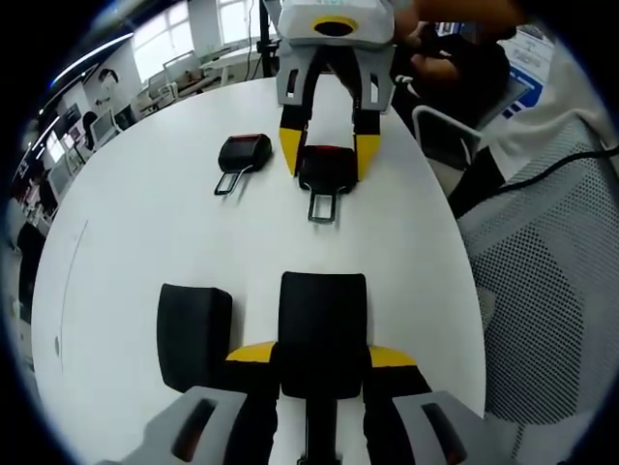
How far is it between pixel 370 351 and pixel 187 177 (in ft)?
0.837

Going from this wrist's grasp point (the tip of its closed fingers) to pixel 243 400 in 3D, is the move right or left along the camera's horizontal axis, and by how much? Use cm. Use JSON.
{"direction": "left", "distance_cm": 2.9}

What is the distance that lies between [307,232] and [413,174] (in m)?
0.141

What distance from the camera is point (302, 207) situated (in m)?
0.177

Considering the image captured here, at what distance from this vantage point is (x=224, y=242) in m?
0.161

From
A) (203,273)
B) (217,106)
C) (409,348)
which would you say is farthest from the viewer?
(217,106)

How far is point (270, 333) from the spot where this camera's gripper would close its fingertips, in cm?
3.8

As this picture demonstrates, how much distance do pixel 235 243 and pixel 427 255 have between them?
6.37 inches

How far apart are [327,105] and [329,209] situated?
0.754ft

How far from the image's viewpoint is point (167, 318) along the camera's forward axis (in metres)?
0.102

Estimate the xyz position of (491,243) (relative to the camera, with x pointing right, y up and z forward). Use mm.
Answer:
(161, 2, 137)

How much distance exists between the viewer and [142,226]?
17.1cm

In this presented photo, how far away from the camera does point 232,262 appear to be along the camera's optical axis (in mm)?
153

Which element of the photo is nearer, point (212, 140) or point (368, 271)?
point (368, 271)

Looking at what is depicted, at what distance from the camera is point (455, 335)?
0.123 meters

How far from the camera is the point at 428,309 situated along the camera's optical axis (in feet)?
0.441

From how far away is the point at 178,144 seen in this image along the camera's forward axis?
0.244m

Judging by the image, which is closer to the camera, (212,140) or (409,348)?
(409,348)

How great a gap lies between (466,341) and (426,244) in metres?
0.093

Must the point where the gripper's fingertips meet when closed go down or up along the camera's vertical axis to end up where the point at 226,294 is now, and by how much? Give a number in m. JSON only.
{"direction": "up", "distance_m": 0.026}

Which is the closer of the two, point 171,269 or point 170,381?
point 170,381

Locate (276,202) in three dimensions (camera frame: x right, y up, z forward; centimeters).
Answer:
(-3.7, 3.9, 18.0)

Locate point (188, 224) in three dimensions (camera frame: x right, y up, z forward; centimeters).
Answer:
(-12.6, 2.1, 17.0)

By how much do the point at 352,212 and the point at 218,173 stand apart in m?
0.155

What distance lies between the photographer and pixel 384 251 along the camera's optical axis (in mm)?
157

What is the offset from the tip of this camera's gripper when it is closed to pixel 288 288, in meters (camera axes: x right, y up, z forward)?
(-0.018, 0.037, -0.011)

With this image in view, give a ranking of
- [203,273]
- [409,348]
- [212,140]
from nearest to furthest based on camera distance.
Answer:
1. [409,348]
2. [203,273]
3. [212,140]
